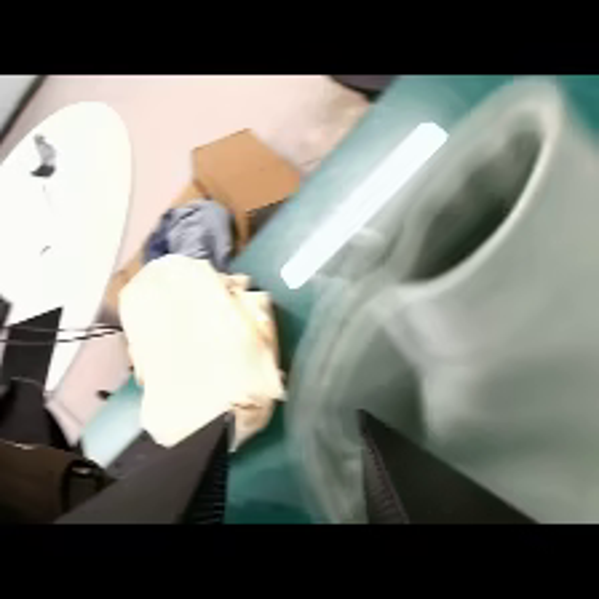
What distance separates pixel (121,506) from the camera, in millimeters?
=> The depth is 112 millimeters.
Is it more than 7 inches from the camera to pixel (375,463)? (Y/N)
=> N
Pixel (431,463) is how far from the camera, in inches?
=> 5.0 inches from the camera.
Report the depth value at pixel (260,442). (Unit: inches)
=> It's about 19.0 inches away.
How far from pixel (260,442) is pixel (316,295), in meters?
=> Around 0.124 meters, point to point.
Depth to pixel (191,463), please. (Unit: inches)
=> 5.2 inches from the camera.
